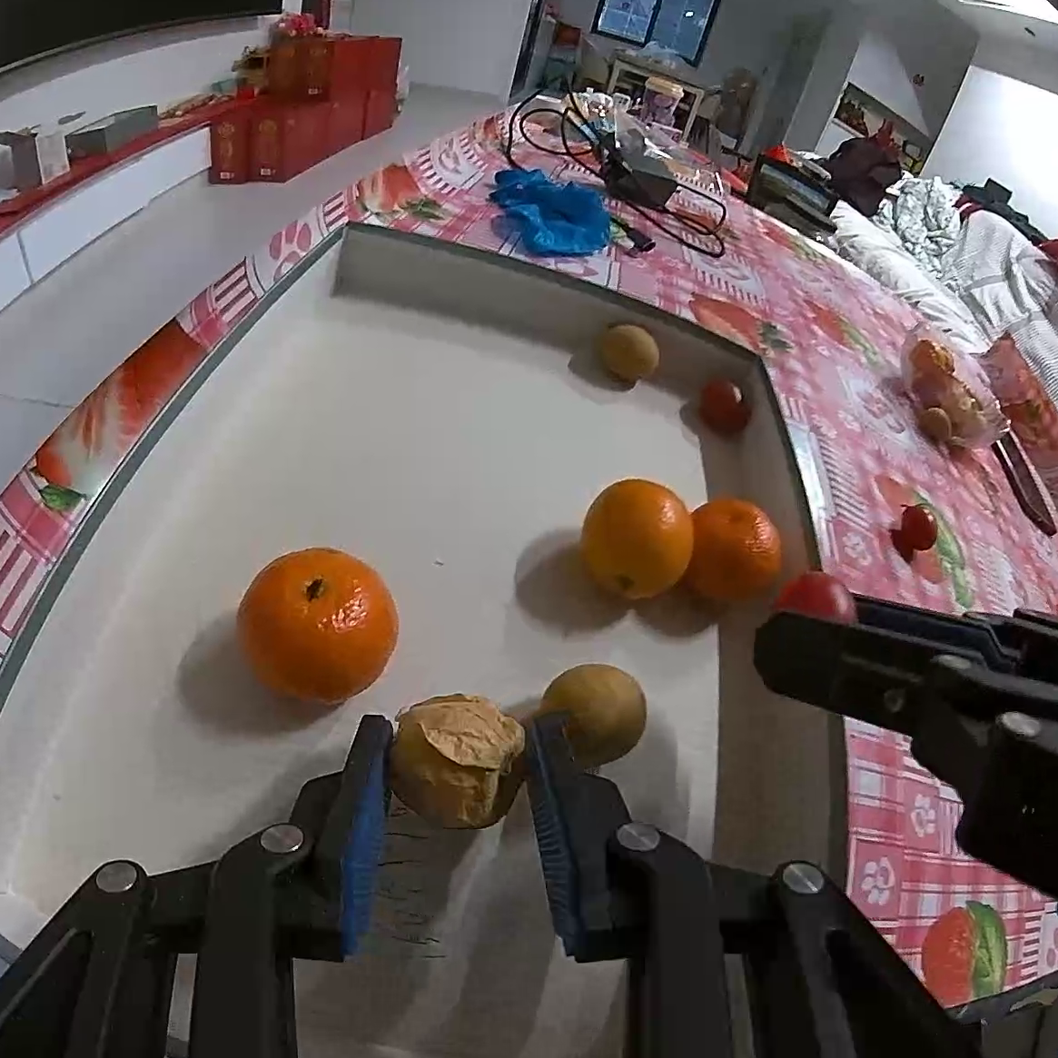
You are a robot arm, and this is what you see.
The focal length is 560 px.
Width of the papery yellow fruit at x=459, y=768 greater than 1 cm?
yes
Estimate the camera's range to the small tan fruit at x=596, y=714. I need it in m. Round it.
about 0.13 m
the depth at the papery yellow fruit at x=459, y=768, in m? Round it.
about 0.10 m
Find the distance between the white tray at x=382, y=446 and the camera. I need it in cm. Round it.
about 19 cm
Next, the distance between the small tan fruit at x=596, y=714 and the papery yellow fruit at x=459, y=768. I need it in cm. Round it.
about 4 cm
